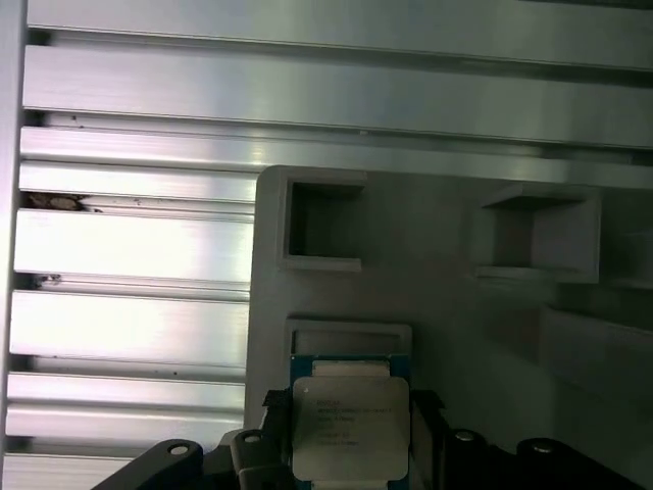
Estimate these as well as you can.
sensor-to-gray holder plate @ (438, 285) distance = 194 millimetres
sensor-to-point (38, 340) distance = 195 millimetres
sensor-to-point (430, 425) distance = 118 millimetres
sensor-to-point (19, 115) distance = 195 millimetres
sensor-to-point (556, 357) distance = 185 millimetres
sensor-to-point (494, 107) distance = 200 millimetres
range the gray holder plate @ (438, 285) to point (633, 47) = 157 millimetres
